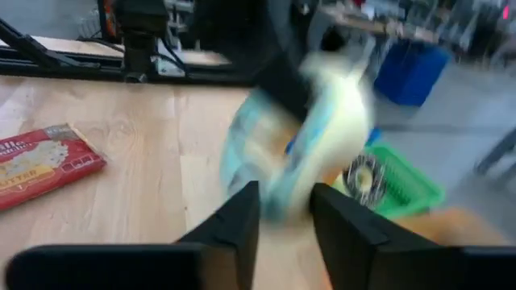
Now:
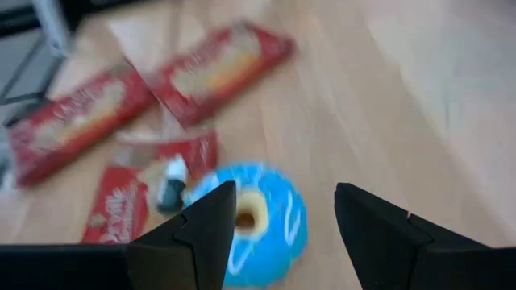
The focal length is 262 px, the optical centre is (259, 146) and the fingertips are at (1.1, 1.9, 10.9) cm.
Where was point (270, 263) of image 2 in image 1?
out of view
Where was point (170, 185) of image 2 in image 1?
out of view
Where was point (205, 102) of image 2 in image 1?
out of view
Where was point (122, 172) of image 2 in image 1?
out of view
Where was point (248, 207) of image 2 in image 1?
out of view
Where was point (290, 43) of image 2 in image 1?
[102, 162]
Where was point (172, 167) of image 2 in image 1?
out of view
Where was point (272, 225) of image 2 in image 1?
out of view
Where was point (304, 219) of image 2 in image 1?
out of view
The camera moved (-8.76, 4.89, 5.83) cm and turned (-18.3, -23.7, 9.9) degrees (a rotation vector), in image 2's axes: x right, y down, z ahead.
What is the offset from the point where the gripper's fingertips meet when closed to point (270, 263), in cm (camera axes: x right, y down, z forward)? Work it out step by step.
Same point in image 1: out of view, so can't triangulate
Depth by eye ≈ 14.9 cm
Right of the camera = (x - centre x) * depth / focal length = (270 - 259) * 14.9 / 262 = 0.6 cm
Down from the camera = (y - centre y) * depth / focal length = (263 - 146) * 14.9 / 262 = 6.7 cm
Offset = (right, down, depth) - fingertips = (0.6, 6.7, 14.9) - (1.1, 1.9, 10.9) = (-0.5, 4.8, 4.0) cm
Between the fingers? no
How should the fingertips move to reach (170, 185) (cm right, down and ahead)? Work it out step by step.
Same point in image 1: out of view, so can't triangulate
Depth by eye ≈ 19.7 cm
Right of the camera = (x - centre x) * depth / focal length = (170 - 259) * 19.7 / 262 = -6.7 cm
Down from the camera = (y - centre y) * depth / focal length = (185 - 146) * 19.7 / 262 = 2.9 cm
Offset = (right, down, depth) - fingertips = (-6.7, 2.9, 19.7) - (1.1, 1.9, 10.9) = (-7.8, 1.0, 8.8) cm
Between the fingers? no
